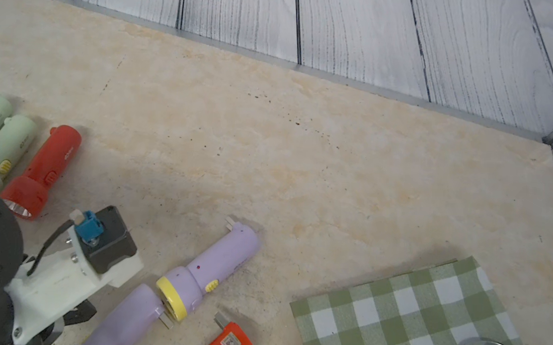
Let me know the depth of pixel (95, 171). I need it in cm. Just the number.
41.8
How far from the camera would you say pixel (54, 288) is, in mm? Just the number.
204
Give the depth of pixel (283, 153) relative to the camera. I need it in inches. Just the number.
19.0
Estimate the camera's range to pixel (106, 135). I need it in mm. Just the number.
447
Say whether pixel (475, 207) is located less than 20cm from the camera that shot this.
no
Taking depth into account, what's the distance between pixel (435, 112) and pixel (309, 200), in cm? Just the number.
27.3
